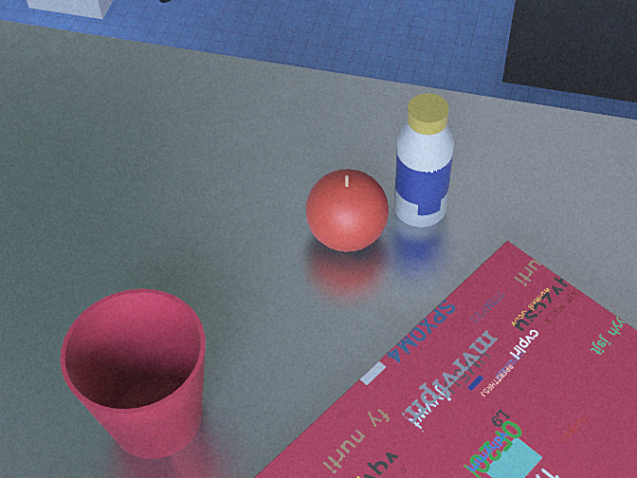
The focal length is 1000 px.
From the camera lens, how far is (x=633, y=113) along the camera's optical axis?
1.936 metres

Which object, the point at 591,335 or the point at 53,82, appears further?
the point at 53,82

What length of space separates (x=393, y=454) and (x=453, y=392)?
59 millimetres

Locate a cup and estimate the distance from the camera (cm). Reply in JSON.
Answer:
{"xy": [138, 369], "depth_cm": 71.5}

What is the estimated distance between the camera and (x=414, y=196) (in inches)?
30.63

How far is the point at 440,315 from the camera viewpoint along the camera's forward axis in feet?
2.251

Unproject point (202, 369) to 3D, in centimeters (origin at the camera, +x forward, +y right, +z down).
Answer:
(64.1, -7.4, 8.3)

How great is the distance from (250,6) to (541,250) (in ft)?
4.900

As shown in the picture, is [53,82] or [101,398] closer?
[101,398]

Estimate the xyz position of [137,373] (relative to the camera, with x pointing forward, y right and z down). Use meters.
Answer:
(0.717, -0.128, 0.095)

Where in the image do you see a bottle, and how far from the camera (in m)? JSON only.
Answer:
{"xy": [424, 161], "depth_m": 0.744}

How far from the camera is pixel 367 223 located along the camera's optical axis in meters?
0.755

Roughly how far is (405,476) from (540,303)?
0.160 metres

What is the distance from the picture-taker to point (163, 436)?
659 millimetres

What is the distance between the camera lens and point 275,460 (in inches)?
24.62

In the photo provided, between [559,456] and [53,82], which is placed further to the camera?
[53,82]

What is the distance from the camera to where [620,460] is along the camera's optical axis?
0.618 meters

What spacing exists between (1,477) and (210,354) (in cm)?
16.5

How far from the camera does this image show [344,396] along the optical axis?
651 mm
